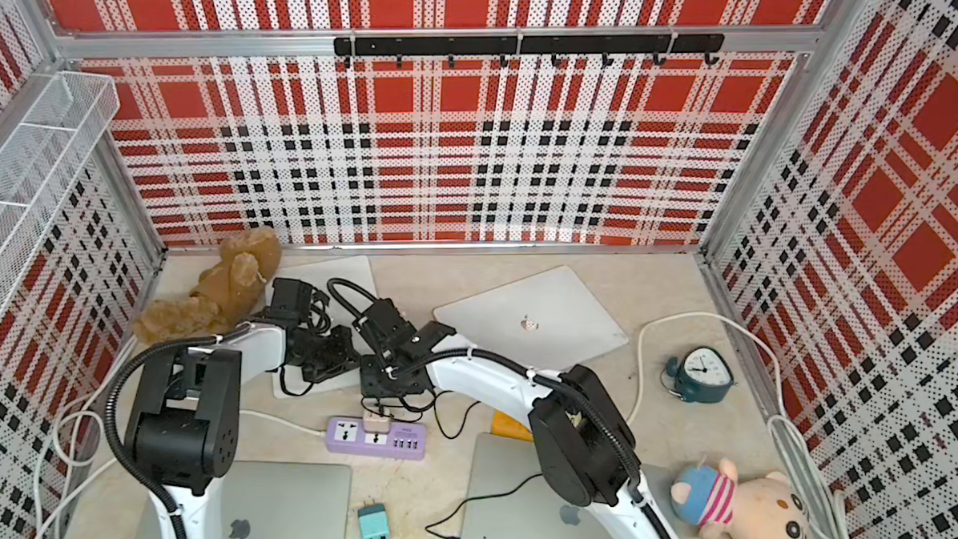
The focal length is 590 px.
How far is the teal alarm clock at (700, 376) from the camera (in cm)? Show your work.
Physical span ≈ 10.0 cm
Opposite edges: (675, 390), (726, 361)
Span in pixels = sqrt((726 - 675)^2 + (390 - 361)^2) = 59 px
Depth = focal length * physical span / span in pixels = 590 * 10.0 / 59 = 100.0 cm
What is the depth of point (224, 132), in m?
1.06
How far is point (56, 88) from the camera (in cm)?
88.9
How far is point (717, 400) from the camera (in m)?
0.99
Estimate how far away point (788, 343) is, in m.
1.04
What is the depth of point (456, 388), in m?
0.72
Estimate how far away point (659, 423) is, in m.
0.99
